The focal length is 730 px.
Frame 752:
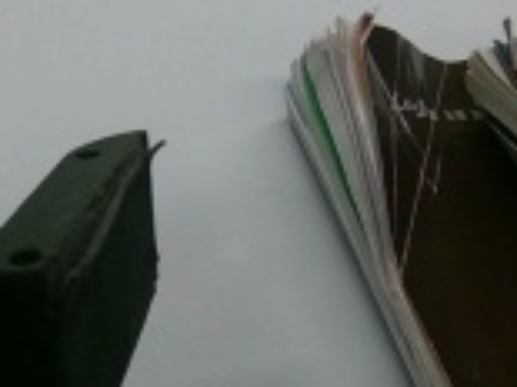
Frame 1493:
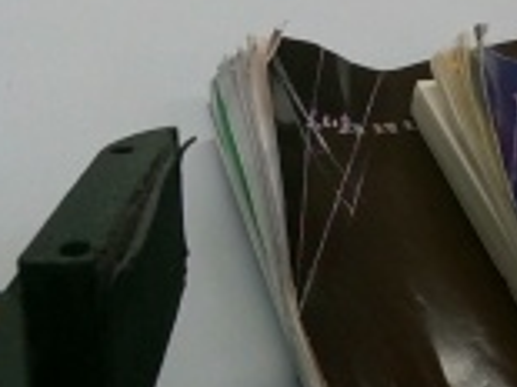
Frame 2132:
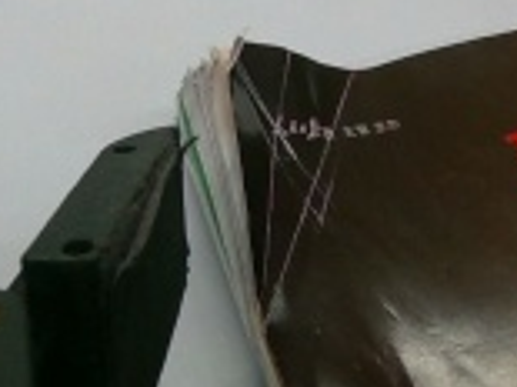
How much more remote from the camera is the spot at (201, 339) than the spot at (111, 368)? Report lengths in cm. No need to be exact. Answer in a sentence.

Compared with the spot at (111, 368), the spot at (201, 339) is farther from the lens by 7 cm.

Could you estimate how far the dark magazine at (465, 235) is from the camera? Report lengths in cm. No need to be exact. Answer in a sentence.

The dark magazine at (465, 235) sits 14 cm from the camera.

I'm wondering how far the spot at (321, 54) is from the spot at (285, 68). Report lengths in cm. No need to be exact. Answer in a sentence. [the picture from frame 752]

The distance from the spot at (285, 68) to the spot at (321, 54) is 4 cm.

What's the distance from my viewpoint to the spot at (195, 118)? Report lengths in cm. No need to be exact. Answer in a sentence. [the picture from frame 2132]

The depth of the spot at (195, 118) is 14 cm.

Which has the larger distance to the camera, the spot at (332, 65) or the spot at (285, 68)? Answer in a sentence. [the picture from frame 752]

Between the spot at (332, 65) and the spot at (285, 68), the greater distance from the camera belongs to the spot at (285, 68).

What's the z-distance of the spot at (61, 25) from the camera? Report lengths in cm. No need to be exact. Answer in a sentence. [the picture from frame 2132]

The range from the camera to the spot at (61, 25) is 20 cm.

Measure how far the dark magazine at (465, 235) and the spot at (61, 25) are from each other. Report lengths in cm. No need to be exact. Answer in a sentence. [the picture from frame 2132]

The straight-line distance between the dark magazine at (465, 235) and the spot at (61, 25) is 13 cm.

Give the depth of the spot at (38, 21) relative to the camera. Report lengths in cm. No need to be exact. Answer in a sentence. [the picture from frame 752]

The spot at (38, 21) is at a depth of 20 cm.

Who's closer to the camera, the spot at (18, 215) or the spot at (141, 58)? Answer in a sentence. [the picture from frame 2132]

Comparing how far the spot at (18, 215) and the spot at (141, 58) are from the camera, the nearer is the spot at (18, 215).

